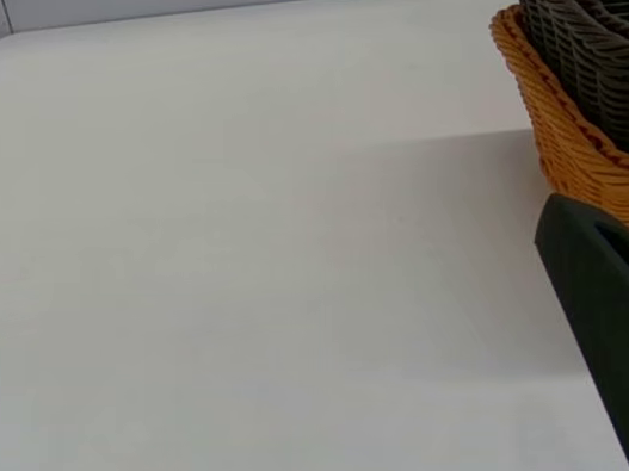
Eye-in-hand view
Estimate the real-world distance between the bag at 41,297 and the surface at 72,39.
This photo doesn't show any bag.
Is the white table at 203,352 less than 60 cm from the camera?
Yes.
